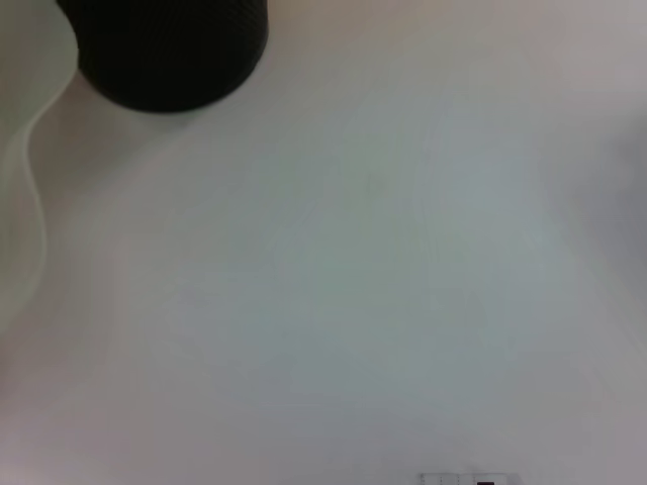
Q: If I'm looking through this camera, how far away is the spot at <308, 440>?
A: About 0.203 m.
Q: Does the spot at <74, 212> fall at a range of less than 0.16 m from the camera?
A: No.
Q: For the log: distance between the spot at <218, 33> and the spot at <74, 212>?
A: About 0.083 m.
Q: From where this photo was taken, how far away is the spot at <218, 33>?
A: About 0.215 m.
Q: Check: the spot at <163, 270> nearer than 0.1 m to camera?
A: No.
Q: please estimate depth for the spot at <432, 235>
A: About 0.227 m.
